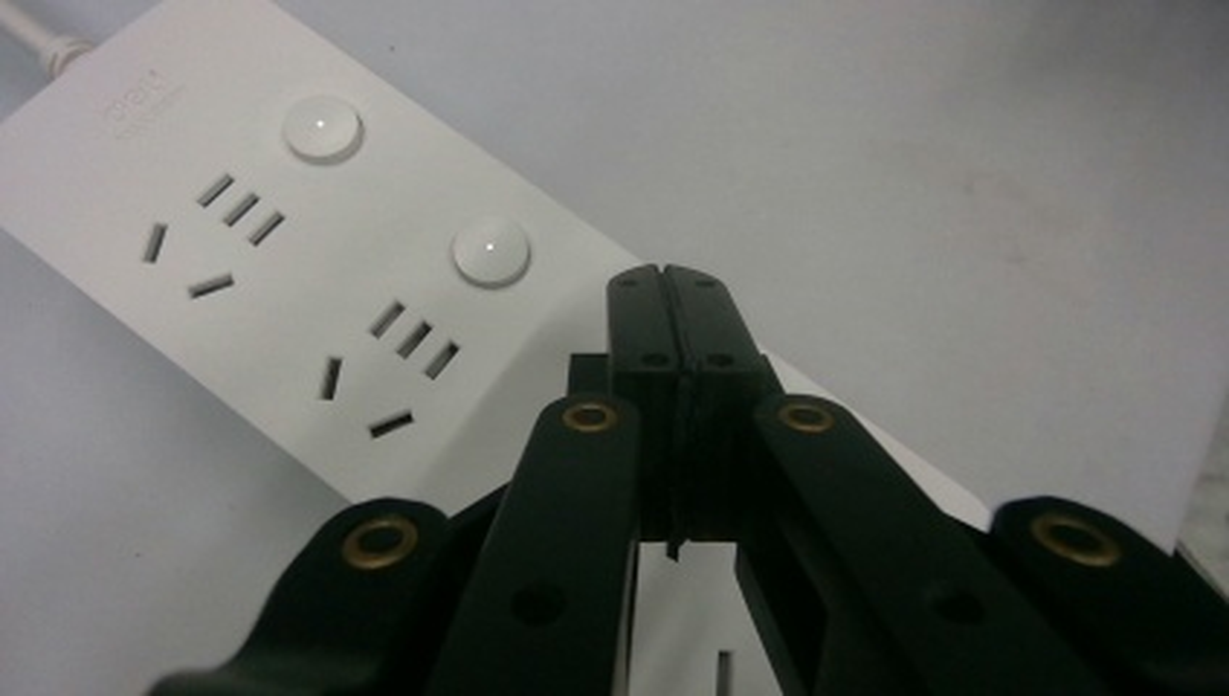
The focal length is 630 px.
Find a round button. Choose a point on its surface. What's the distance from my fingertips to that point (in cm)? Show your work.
Where the fingertips would meet: pixel (642, 321), depth ≈ 10.8 cm
Round button: pixel (491, 250), depth ≈ 12.1 cm
Forward = object depth - fingertip depth = 12.1 - 10.8 = 1.3 cm
Right of the fingertips ≈ -2.8 cm
Down from the fingertips ≈ -1.4 cm
Straight-line distance = √(forward² + right² + down²) = √(1.3² + (-2.8)² + (-1.4)²) = 3.4 cm
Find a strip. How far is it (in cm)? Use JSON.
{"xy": [247, 274], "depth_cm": 11.6}
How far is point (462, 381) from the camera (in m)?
0.115
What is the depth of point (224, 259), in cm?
11.6
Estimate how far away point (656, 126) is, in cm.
17.1
